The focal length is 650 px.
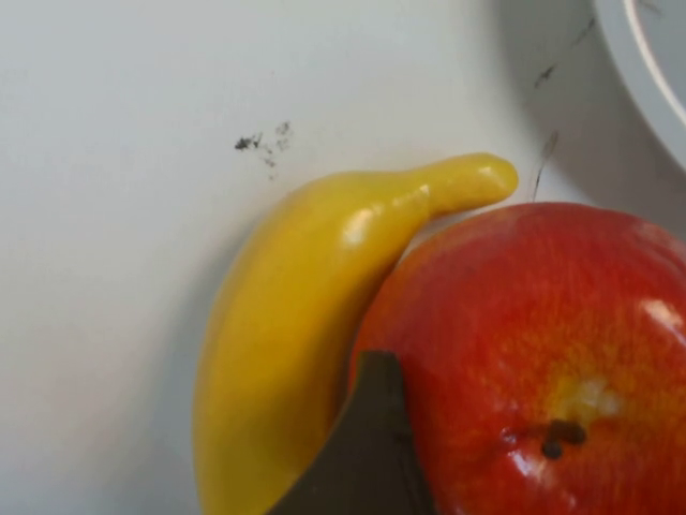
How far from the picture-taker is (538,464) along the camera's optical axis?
94 mm

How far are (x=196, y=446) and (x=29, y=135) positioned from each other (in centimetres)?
9.8

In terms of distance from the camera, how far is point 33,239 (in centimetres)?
18.6

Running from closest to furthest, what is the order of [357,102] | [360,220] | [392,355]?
1. [392,355]
2. [360,220]
3. [357,102]

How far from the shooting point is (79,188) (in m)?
0.18

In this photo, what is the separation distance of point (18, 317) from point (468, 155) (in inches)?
5.30

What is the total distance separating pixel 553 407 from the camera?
0.10 meters

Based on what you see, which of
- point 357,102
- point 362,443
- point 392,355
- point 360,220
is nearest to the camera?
point 362,443

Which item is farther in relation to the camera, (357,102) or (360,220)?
(357,102)

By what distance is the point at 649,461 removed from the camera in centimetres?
9.3

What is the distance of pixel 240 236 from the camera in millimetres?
180

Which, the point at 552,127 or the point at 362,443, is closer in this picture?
the point at 362,443

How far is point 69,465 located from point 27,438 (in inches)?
0.58

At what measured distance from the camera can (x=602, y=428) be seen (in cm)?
9.6

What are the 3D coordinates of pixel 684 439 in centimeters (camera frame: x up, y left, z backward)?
(-2.3, -4.8, -9.2)

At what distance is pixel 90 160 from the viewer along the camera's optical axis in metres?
0.18

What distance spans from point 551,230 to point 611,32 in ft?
0.26

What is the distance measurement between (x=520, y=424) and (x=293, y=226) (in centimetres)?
7.4

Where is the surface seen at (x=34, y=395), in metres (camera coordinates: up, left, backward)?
(-0.036, 0.089, -0.192)

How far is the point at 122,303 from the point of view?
186 millimetres

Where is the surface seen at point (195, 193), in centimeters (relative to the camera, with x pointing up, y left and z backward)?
(2.2, 4.0, -18.0)

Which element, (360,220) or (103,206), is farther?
(103,206)

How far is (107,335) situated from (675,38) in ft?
0.56
